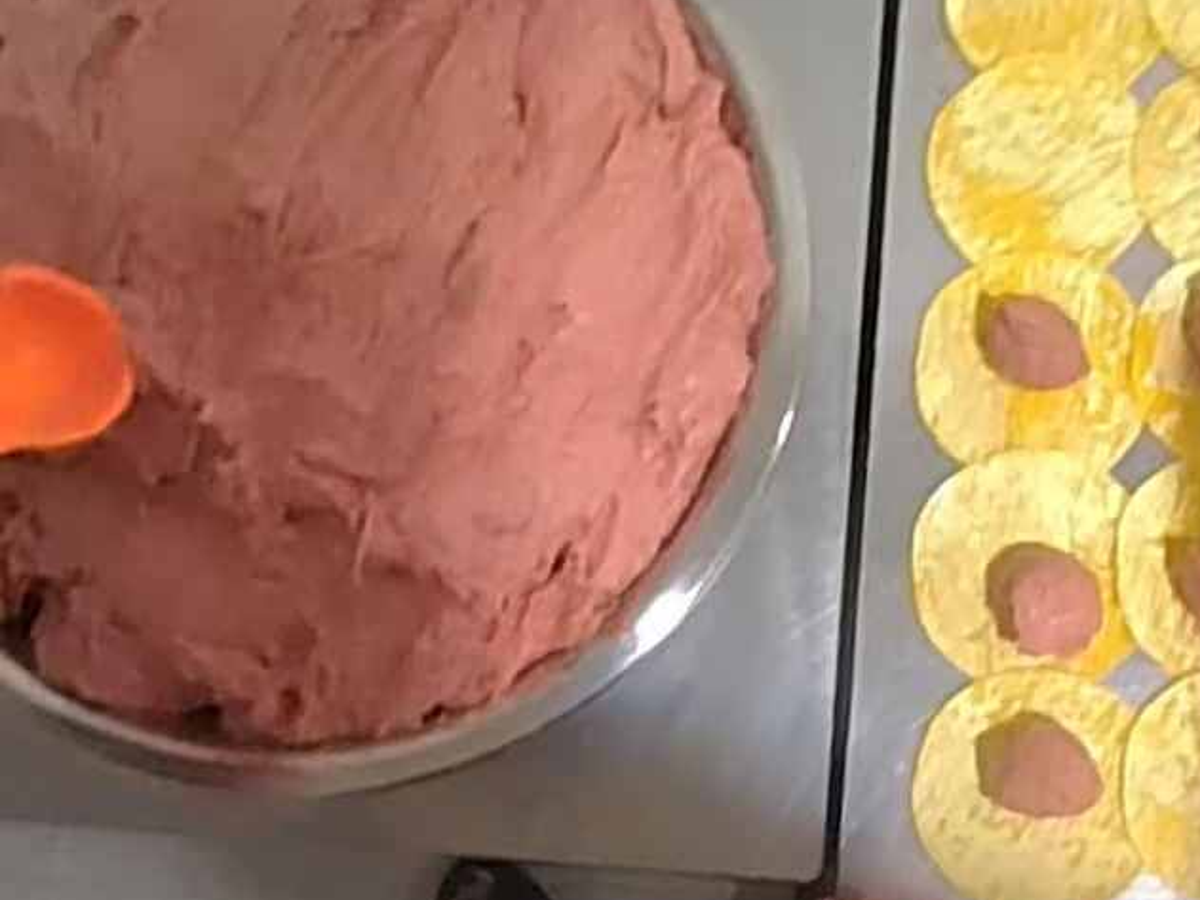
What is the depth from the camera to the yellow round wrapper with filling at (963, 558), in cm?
51.9
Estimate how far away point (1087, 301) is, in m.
0.515
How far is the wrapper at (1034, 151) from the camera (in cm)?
54.6
